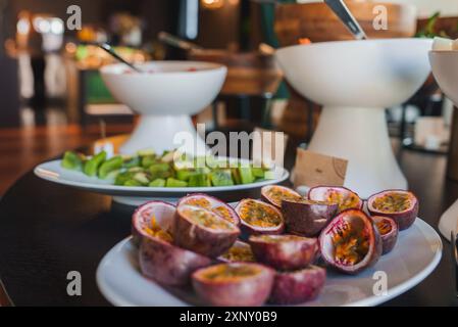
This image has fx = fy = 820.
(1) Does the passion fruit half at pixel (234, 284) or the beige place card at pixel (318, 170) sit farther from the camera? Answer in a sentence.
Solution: Between the passion fruit half at pixel (234, 284) and the beige place card at pixel (318, 170), the one lying at greater depth is the beige place card.
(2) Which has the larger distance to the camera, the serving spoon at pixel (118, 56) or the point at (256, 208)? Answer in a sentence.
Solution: Of the serving spoon at pixel (118, 56) and the point at (256, 208), the one farther from the camera is the serving spoon at pixel (118, 56).
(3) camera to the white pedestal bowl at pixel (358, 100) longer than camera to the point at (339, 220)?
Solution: yes
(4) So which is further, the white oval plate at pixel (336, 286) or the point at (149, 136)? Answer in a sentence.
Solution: Looking at the white oval plate at pixel (336, 286) and the point at (149, 136), the one further back is the point at (149, 136).
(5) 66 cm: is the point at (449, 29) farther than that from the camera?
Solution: yes
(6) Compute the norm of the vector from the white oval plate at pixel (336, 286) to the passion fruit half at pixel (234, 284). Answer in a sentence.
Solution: A string stretched from the white oval plate at pixel (336, 286) to the passion fruit half at pixel (234, 284) would measure 10.8 cm.
